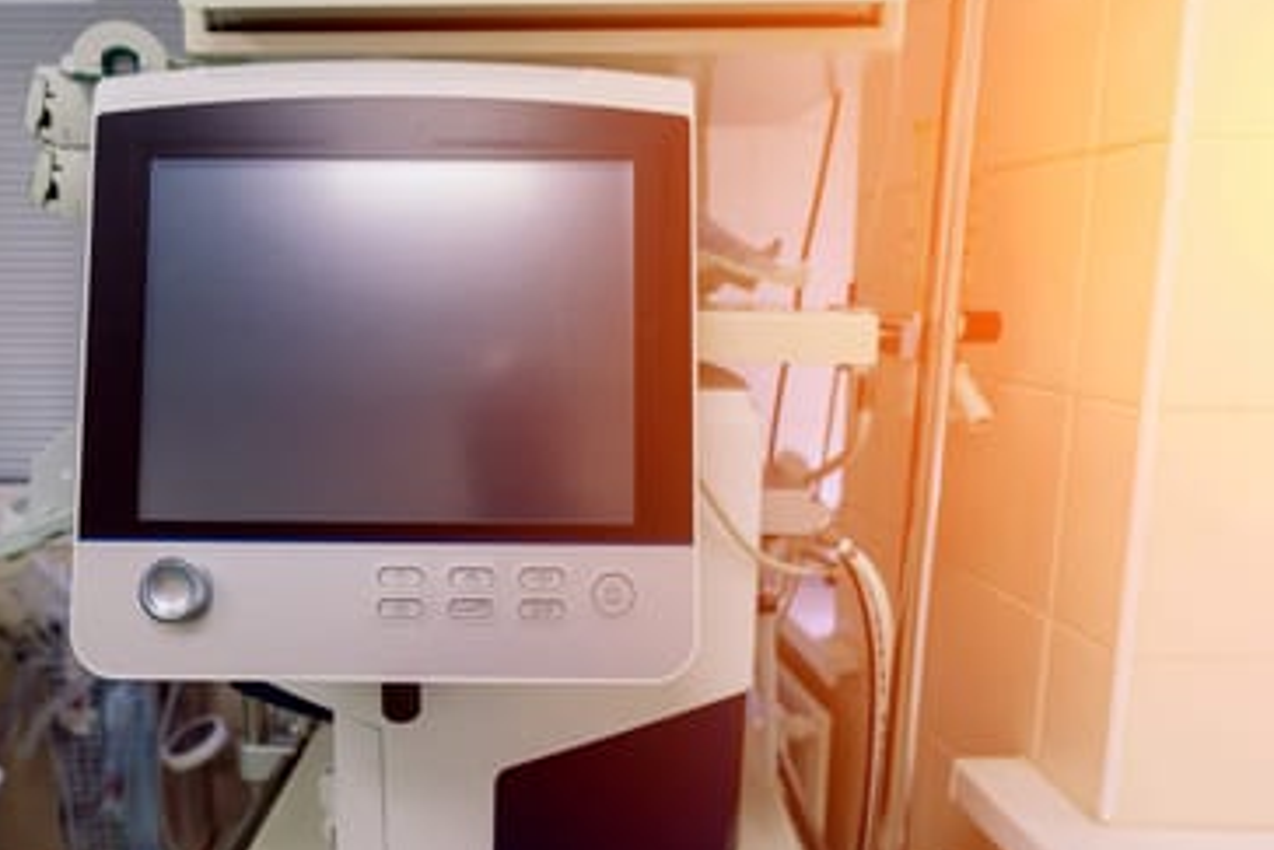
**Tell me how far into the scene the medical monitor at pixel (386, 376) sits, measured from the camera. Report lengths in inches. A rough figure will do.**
29 in.

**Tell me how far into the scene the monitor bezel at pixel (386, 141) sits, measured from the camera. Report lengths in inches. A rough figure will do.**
29 in.

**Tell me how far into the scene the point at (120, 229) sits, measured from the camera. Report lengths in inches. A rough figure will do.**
29 in.

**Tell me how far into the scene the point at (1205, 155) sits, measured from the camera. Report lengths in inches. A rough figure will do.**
34 in.

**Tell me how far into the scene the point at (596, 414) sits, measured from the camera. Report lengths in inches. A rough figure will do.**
29 in.

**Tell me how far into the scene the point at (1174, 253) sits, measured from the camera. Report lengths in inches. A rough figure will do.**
35 in.

